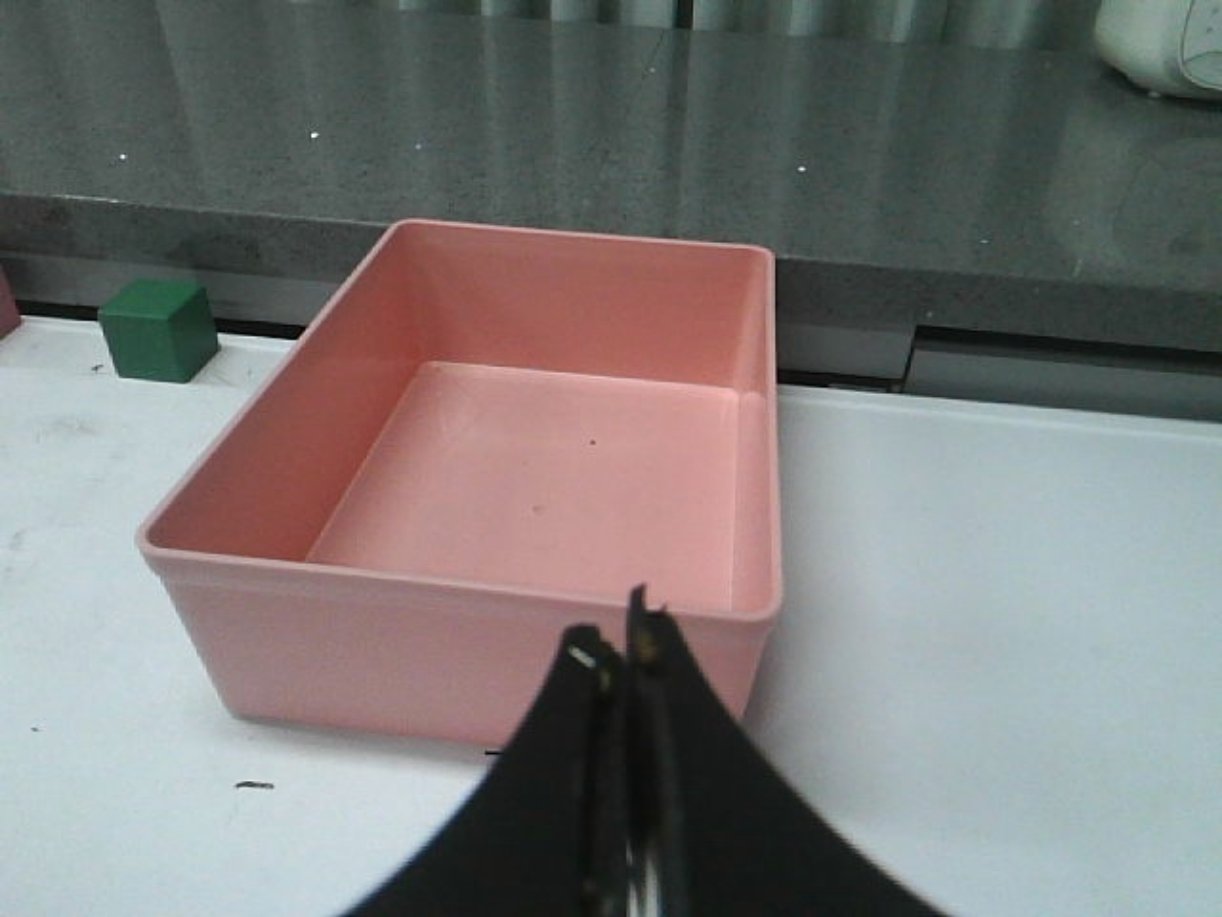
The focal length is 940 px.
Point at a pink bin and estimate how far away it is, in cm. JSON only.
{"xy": [520, 425], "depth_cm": 58.8}
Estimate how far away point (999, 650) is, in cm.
45.1
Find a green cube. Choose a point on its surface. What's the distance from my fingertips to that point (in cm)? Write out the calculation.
Where the fingertips would meet: at (629, 694), depth ≈ 11.7 cm
Green cube: at (159, 329), depth ≈ 59.9 cm
Ahead = object depth - fingertip depth = 59.9 - 11.7 = 48.2 cm
Right of the fingertips ≈ -28.5 cm
Down from the fingertips ≈ -9.9 cm
Straight-line distance = √(ahead² + right² + down²) = √(48.2² + (-28.5)² + (-9.9)²) = 56.9 cm
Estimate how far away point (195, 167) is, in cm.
68.4
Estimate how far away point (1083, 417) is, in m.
0.618
